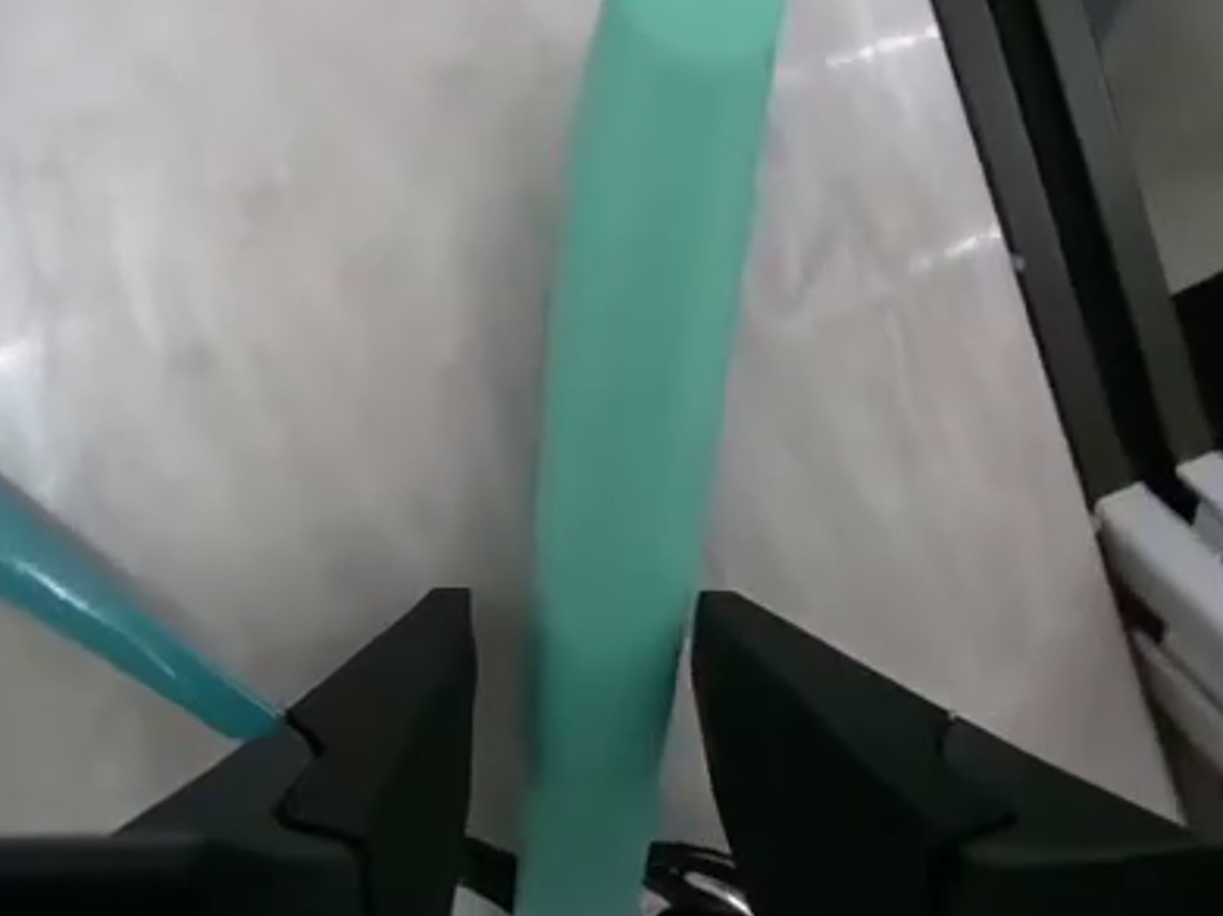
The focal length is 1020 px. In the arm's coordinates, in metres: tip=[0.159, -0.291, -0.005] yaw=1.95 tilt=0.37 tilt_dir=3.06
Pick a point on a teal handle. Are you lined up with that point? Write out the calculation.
Teal handle: at (633, 357)
Going straight down, the gripper lands at: (578, 638)
Error right in the image ~ 0.001 m
Error up in the image ~ 0.029 m
Image right, in the arm's axes = (cos(yaw), sin(yaw)) = (cos(1.95), sin(1.95)) = (-0.370, 0.929)
Image up, in the arm's axes = (-sin(yaw), cos(yaw)) = (-0.929, -0.370)
Move = error right * image right + error up * image up = 0.001 * (-0.370, 0.929) + 0.029 * (-0.929, -0.370) = (-0.027, -0.010) m
Goal = tip + move = (0.159, -0.291) + (-0.027, -0.010) = (0.132, -0.301) m
Length of the move = sqrt((-0.027)**2 + (-0.010)**2) = 0.029 m
Lined up (within 0.02 m)? 0.029 >= 0.02, so no
